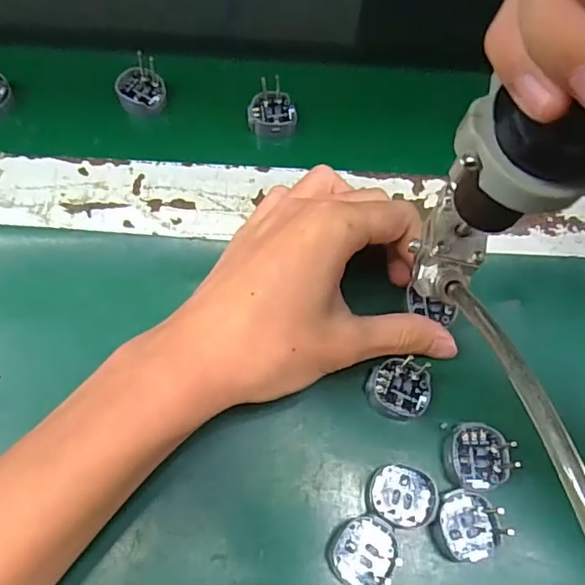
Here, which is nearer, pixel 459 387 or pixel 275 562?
pixel 275 562

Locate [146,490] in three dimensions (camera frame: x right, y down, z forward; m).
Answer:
(-0.062, 0.084, 0.231)

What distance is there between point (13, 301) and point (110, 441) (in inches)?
4.36

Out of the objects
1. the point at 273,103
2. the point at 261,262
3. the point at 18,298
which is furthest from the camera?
the point at 273,103

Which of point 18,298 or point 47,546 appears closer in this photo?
point 47,546

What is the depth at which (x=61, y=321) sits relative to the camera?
257 mm

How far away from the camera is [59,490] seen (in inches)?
7.07

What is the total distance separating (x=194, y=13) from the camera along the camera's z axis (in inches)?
41.59

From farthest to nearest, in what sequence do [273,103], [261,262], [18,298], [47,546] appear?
[273,103]
[18,298]
[261,262]
[47,546]

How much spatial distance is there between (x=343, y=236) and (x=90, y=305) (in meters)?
0.13

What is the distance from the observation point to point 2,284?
261 millimetres

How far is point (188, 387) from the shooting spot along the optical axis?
200 mm

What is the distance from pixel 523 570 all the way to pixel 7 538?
7.86 inches

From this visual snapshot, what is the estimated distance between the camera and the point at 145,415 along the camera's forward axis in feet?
0.64

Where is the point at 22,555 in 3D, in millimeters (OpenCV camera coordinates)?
(-87, 85, 174)

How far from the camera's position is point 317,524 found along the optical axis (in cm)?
23.4

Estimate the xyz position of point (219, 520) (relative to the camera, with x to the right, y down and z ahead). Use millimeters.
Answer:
(-31, 97, 229)

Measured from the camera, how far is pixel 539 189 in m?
0.14

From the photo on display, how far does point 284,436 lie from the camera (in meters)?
0.24

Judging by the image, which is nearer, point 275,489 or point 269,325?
point 269,325

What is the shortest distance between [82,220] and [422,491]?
212 mm

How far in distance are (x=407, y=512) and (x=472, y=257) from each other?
113 mm

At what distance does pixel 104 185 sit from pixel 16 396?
11.7 cm
